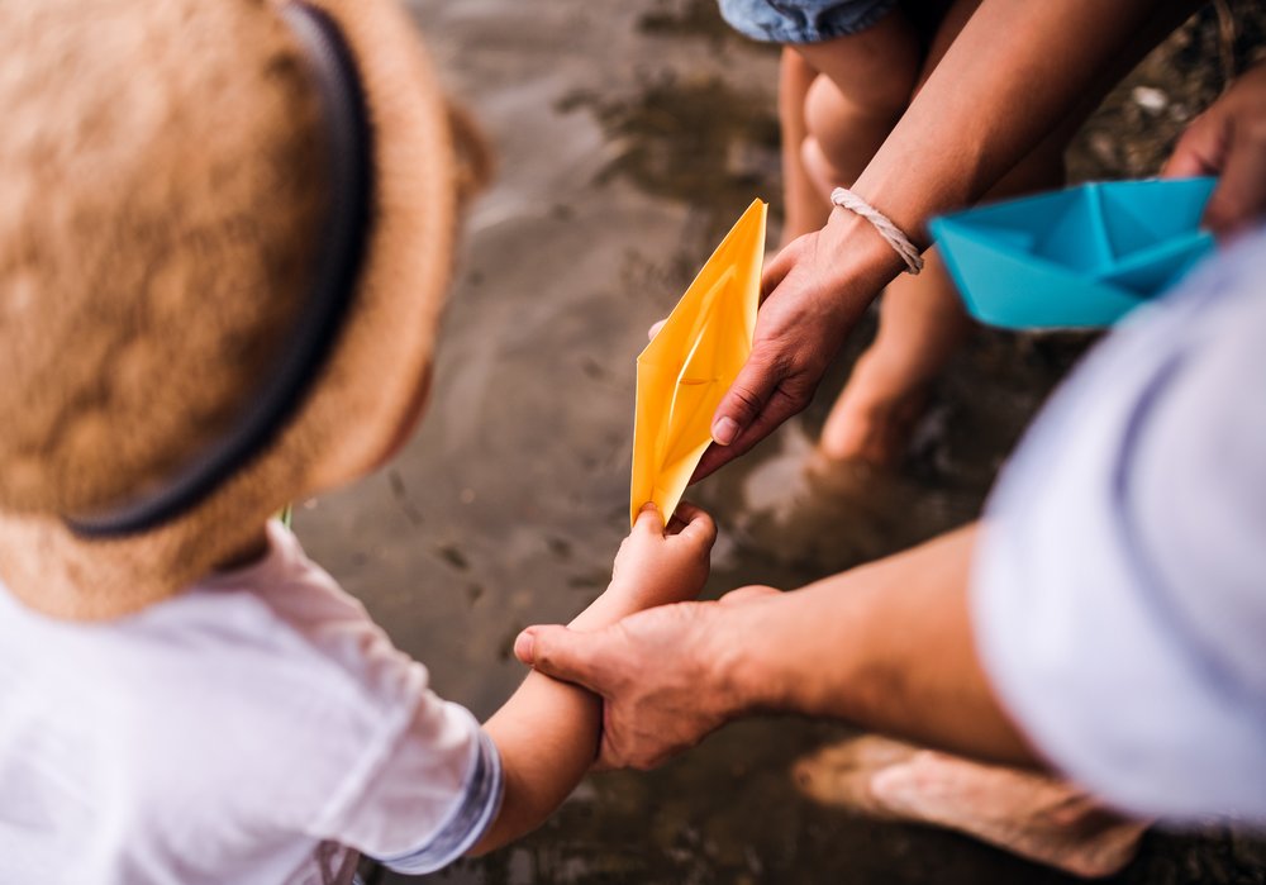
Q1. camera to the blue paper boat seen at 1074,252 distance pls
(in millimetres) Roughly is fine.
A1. Approx. 721 mm

